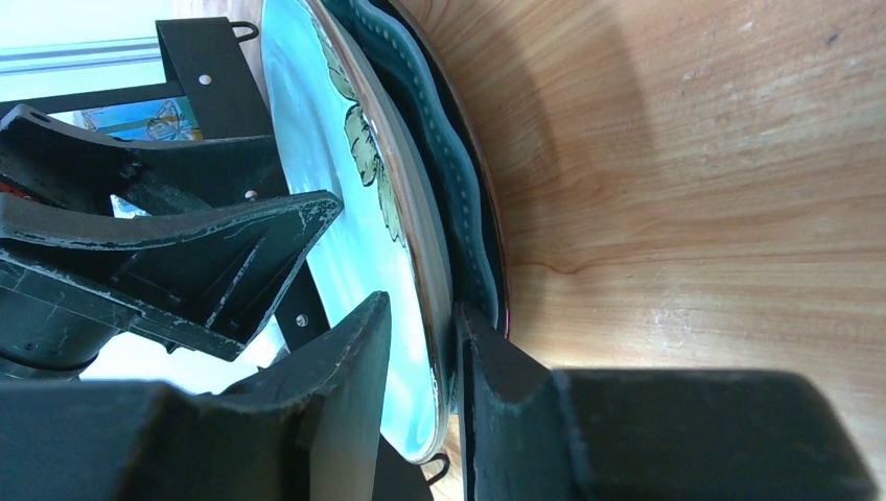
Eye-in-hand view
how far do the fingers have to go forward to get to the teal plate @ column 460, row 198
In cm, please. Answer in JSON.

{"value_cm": 1.9}

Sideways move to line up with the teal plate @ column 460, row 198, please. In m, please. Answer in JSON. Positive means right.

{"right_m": 0.013}

